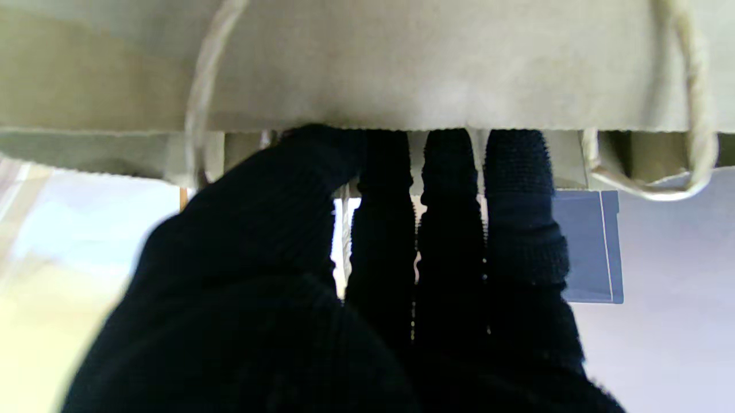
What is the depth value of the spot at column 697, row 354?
Roughly 43.8 cm

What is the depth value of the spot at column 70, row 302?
Roughly 50.0 cm

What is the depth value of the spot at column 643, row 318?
Roughly 45.3 cm

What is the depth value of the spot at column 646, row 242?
Roughly 45.9 cm

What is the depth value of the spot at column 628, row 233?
Roughly 46.3 cm

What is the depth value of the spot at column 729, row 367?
Roughly 43.1 cm

